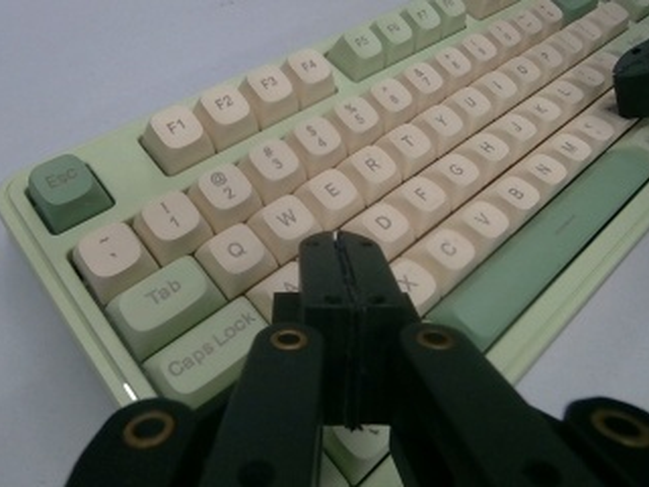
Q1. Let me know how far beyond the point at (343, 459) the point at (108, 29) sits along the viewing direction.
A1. Around 0.121 meters.

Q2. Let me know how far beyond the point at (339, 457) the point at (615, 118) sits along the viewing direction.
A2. Around 0.090 meters.

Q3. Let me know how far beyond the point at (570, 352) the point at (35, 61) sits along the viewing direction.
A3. Around 0.038 meters.

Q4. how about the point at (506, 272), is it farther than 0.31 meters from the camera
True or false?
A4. False.

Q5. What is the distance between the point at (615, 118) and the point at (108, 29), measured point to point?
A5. Around 0.240 meters.

